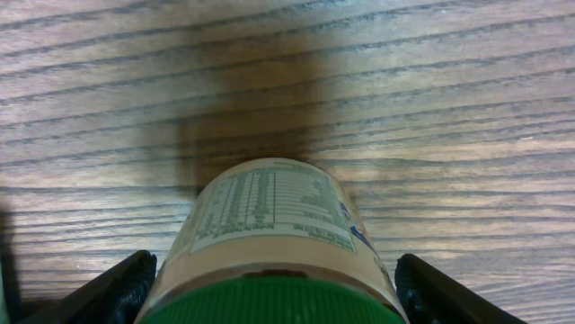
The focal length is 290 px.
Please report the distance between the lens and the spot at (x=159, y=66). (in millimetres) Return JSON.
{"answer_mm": 97}
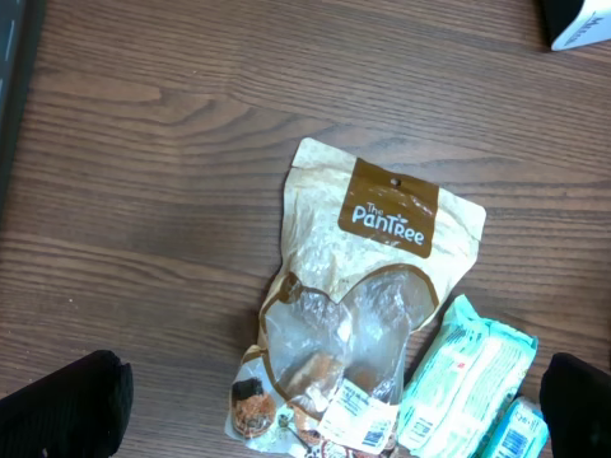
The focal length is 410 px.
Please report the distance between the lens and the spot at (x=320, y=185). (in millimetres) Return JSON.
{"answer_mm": 294}
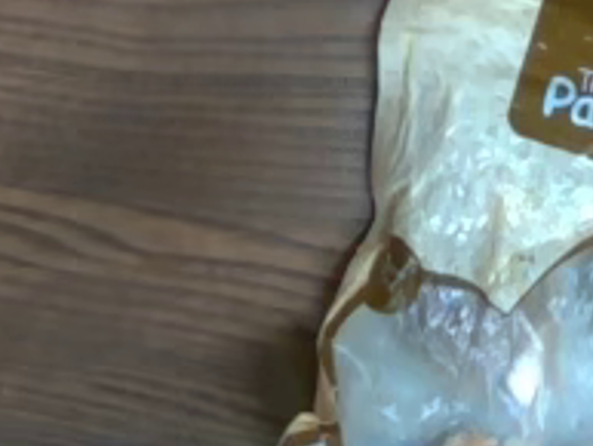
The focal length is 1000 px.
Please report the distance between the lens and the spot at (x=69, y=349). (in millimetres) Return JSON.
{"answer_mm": 329}
